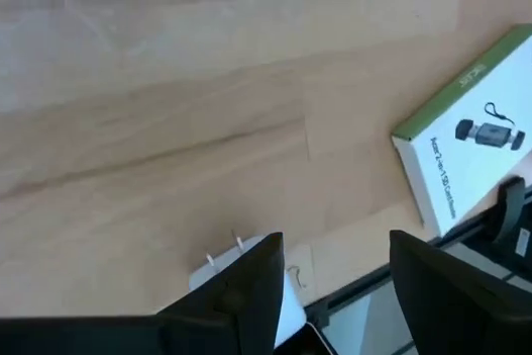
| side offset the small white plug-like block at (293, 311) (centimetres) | 1.6 to the left |
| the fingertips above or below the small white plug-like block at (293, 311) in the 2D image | above |
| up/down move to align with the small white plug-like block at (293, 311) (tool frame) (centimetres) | 5.3 down |
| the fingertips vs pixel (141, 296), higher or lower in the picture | higher |
